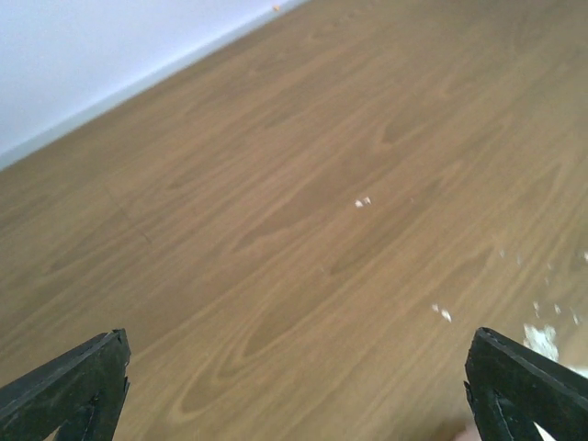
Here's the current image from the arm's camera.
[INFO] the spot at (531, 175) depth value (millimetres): 367
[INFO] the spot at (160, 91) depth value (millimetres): 398
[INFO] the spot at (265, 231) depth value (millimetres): 328
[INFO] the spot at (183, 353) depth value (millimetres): 279
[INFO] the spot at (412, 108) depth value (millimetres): 401
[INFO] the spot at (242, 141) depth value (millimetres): 373
